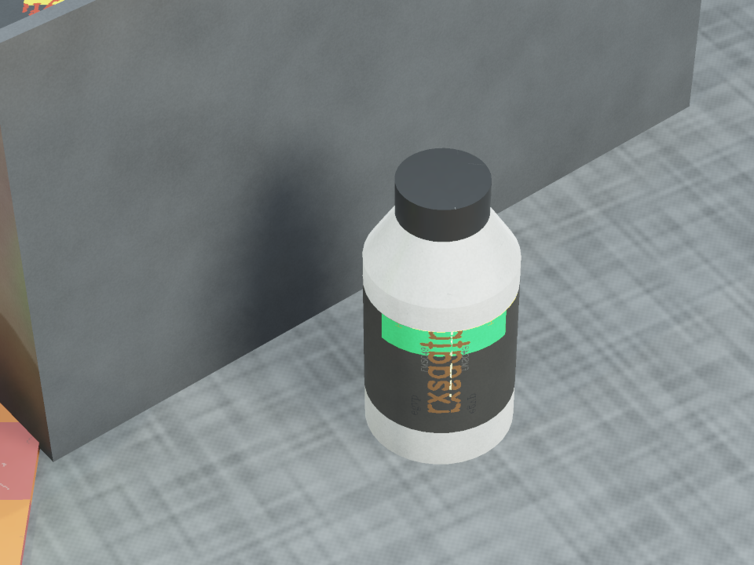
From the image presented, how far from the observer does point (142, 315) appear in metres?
0.714

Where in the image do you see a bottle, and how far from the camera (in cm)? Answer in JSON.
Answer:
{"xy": [441, 313], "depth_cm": 67.6}

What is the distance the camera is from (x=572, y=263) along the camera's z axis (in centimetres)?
79.6

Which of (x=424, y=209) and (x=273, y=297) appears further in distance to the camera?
(x=273, y=297)

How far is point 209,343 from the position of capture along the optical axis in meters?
0.745

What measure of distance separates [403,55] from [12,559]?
0.689 ft

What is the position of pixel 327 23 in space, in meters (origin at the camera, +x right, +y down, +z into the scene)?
(-0.016, -0.083, 0.697)

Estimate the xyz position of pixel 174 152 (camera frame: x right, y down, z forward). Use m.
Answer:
(-0.063, -0.041, 0.683)

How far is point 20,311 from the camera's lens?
0.685 meters

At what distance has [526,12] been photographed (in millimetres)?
762

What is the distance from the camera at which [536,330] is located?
76.9cm

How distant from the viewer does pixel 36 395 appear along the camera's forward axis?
70.8 centimetres

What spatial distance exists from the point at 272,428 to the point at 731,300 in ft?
0.571

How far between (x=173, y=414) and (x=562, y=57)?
7.60 inches

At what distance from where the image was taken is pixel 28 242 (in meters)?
0.662

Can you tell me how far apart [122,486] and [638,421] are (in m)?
0.174

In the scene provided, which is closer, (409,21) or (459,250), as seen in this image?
(459,250)

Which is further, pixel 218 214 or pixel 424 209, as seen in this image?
pixel 218 214
